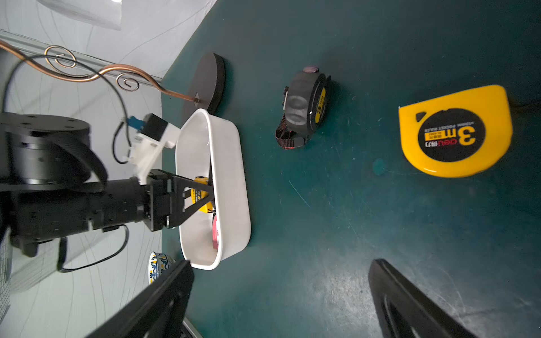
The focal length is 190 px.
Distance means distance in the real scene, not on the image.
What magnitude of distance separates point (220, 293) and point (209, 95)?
38.0cm

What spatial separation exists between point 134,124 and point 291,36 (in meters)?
0.245

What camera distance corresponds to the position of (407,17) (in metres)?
0.174

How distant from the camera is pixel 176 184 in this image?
0.269 metres

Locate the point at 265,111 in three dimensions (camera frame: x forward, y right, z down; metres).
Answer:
(0.307, -0.015, -0.082)

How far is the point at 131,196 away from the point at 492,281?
1.185 feet

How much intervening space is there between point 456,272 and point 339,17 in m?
0.259

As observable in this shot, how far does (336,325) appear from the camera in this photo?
0.208 metres

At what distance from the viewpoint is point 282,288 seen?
0.265 meters

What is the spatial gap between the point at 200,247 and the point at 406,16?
0.431 metres

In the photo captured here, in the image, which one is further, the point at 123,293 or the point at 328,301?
the point at 123,293

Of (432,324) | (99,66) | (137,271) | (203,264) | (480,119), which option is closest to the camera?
(432,324)

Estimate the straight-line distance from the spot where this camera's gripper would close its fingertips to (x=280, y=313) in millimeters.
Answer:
223

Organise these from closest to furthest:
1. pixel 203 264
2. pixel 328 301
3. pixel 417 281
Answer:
pixel 417 281 → pixel 328 301 → pixel 203 264

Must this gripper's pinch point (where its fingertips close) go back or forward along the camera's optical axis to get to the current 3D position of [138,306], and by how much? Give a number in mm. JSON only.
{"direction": "back", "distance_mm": 29}

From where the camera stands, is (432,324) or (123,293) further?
(123,293)

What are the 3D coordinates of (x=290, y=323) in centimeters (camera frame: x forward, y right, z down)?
(25.2, 2.1, 19.6)

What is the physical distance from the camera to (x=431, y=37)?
161 millimetres

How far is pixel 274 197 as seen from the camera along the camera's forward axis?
0.928 ft

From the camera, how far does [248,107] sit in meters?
0.338

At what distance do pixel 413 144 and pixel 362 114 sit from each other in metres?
0.066

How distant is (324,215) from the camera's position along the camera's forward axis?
224mm

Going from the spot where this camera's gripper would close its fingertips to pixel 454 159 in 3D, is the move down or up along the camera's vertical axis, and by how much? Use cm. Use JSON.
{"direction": "up", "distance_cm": 5.4}

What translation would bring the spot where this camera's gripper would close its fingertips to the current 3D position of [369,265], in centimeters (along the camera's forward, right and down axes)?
(9.2, 9.3, 4.2)

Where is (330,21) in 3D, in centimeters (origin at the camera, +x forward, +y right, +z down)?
(23.2, 6.7, -16.4)

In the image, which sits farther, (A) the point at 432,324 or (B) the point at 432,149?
(B) the point at 432,149

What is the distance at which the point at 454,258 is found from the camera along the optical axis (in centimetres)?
14.5
